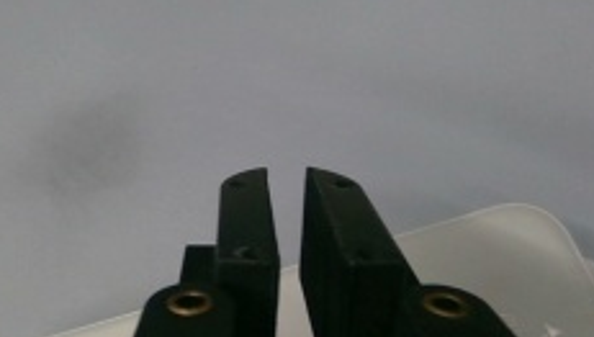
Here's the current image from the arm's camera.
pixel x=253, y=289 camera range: 74 millimetres.
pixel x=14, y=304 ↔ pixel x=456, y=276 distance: 160 millimetres.
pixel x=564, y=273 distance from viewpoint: 132 millimetres.
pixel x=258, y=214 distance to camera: 87 millimetres.
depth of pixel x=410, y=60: 209 millimetres.
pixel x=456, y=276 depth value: 136 millimetres.
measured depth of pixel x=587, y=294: 129 millimetres.
